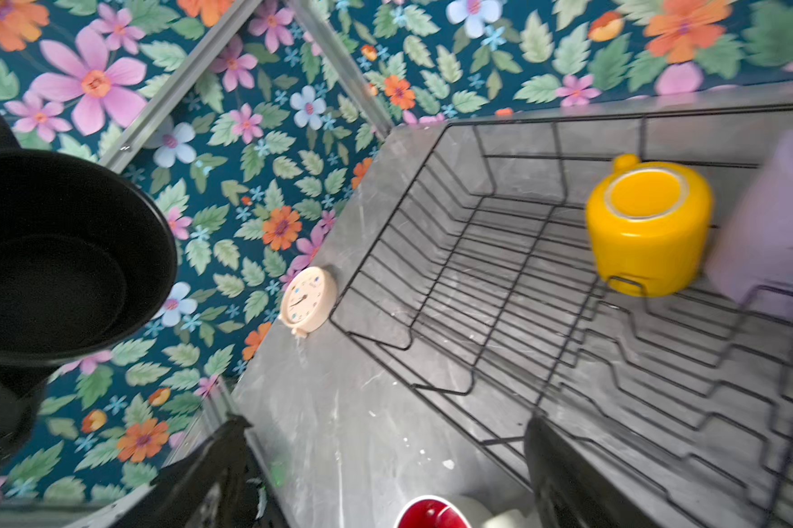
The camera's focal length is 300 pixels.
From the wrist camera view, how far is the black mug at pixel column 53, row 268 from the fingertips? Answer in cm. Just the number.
20.7
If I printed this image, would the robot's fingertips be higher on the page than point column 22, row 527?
yes
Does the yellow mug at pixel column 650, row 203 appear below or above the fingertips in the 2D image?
above
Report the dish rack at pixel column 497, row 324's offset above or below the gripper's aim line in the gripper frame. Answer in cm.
16.1 down
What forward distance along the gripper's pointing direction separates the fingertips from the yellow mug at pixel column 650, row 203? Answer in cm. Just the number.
17.0
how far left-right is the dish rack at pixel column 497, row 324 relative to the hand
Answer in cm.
15.5 right
